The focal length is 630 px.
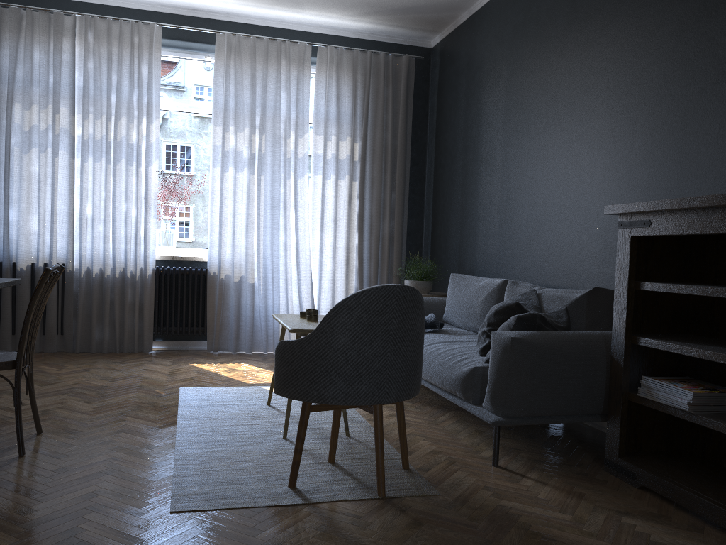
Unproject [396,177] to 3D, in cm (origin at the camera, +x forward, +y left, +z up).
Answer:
(588, -32, 99)

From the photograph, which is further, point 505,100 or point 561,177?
point 505,100

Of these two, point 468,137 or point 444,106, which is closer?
point 468,137

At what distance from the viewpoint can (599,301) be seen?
123 inches

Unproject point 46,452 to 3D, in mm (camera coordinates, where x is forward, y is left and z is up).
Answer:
(2744, 1382, -741)

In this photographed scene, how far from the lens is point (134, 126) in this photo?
5278 mm

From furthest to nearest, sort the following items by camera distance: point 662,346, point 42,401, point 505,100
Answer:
point 505,100 → point 42,401 → point 662,346

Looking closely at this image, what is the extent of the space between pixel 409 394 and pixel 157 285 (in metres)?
3.57

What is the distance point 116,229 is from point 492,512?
4107 mm

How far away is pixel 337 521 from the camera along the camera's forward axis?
2.15 meters

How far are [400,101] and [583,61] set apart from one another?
2363mm

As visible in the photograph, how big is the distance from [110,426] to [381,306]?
1722 mm

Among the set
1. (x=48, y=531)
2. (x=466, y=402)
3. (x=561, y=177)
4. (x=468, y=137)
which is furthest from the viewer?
(x=468, y=137)

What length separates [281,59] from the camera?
553cm

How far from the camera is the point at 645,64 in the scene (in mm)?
3211

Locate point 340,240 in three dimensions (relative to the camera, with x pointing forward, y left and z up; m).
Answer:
(5.77, 0.21, 0.39)

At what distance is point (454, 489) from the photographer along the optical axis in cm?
249

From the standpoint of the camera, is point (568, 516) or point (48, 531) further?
point (568, 516)

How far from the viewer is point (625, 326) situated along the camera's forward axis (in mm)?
2672

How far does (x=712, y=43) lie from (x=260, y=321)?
400cm

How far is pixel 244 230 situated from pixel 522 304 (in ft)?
9.73

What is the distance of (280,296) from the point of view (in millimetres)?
5649

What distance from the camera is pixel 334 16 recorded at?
555 cm
